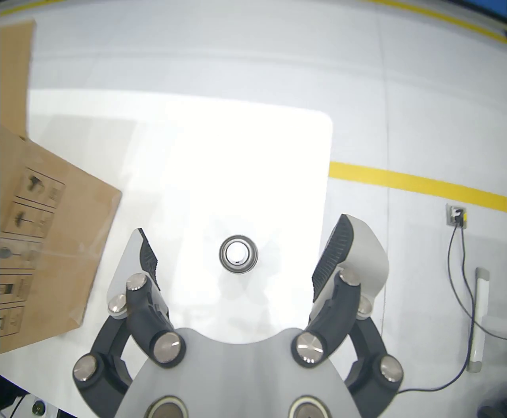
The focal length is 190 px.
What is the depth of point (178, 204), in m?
0.323
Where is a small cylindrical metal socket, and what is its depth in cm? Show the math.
Location: (239, 253)
Opposite edges: (224, 240), (252, 268)
Span in pixels = √((252 - 224)² + (268 - 240)²) = 40 px
Actual span ≈ 4.2 cm
Distance from the camera = focal length · actual span / span in pixels = 190 · 4.2 / 40 = 19.9 cm
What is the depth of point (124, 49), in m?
1.222
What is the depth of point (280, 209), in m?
0.312
